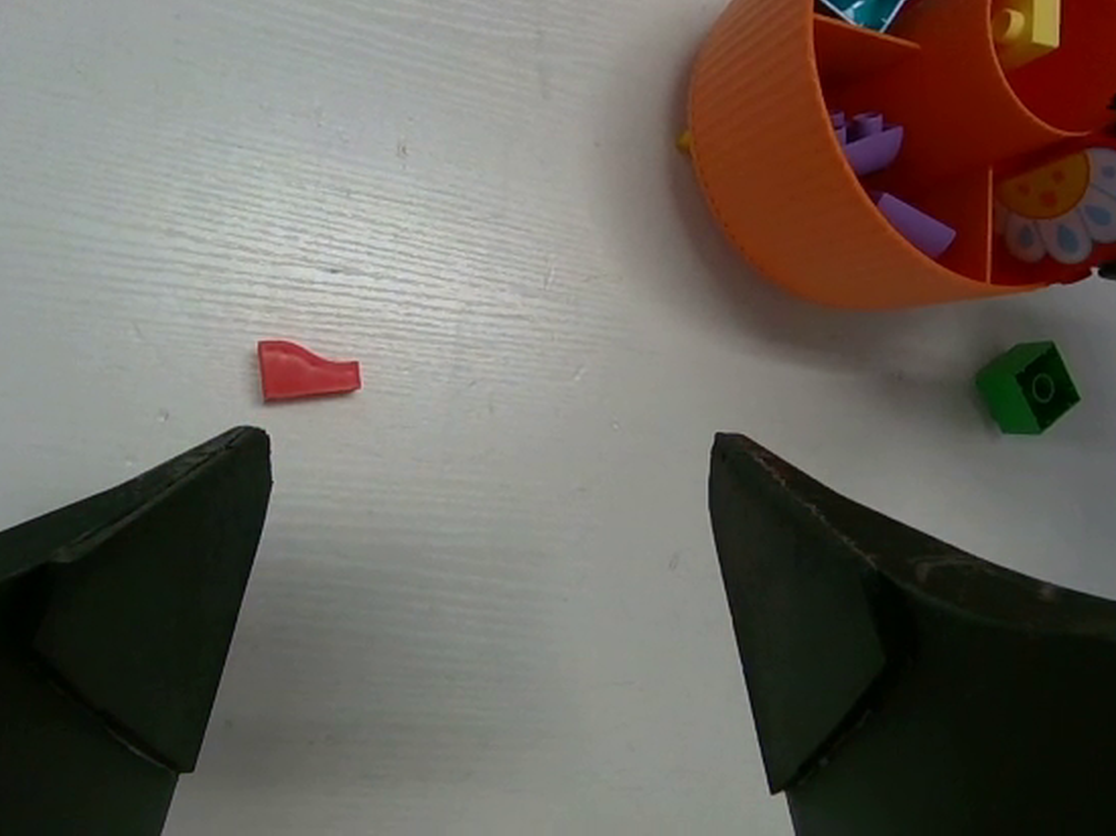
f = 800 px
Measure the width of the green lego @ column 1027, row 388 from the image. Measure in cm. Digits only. 4
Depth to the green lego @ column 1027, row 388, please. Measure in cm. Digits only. 36
